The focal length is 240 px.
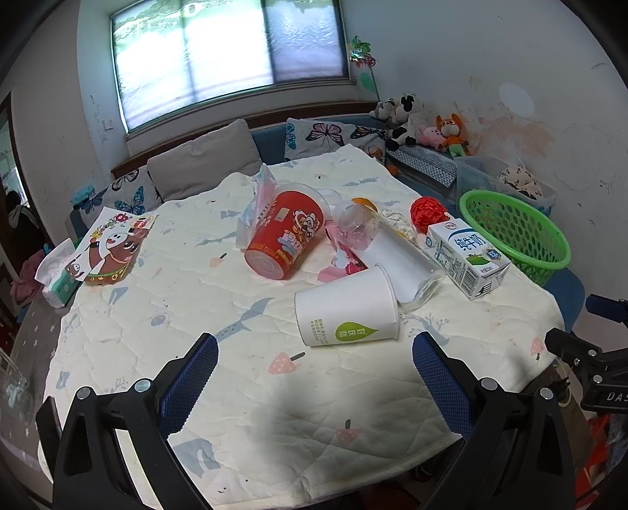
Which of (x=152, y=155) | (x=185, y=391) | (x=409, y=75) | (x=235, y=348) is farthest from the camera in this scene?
(x=152, y=155)

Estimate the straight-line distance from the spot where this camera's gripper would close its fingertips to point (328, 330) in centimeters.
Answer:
6.8

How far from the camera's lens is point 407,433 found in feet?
0.492

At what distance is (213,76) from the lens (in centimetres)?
139.5

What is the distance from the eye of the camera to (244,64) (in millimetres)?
1415

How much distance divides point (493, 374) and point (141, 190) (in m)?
1.497

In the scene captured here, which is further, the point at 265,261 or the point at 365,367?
the point at 265,261

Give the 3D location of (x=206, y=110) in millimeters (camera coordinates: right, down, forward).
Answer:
(-846, -1242, 1489)

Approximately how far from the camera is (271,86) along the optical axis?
5.185 feet

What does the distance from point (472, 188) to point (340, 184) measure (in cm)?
66.3

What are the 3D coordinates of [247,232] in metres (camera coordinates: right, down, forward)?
(-0.090, -0.048, 0.321)

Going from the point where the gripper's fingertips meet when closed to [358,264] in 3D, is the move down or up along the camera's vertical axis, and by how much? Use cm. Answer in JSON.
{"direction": "up", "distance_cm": 3.8}

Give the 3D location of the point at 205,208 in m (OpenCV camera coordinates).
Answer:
(-0.251, -0.136, 0.511)

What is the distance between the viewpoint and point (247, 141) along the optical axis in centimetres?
110.4

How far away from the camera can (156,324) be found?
0.267 m

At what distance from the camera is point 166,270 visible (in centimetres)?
35.6

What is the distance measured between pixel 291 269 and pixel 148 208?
1.189 m

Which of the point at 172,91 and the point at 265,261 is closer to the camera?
the point at 265,261

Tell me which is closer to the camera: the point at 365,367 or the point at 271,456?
the point at 271,456

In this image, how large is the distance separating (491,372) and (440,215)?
220 millimetres

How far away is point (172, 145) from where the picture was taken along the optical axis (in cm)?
128.2

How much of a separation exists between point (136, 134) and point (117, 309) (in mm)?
1944

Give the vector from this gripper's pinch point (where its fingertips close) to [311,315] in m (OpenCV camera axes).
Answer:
(-0.001, 0.005, 0.067)

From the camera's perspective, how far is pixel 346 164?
59.5 cm

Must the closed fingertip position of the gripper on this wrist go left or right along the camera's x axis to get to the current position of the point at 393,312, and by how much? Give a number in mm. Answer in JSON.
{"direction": "right", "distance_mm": 64}

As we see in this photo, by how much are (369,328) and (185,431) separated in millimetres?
197

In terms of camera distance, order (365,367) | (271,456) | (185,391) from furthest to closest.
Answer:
1. (365,367)
2. (271,456)
3. (185,391)
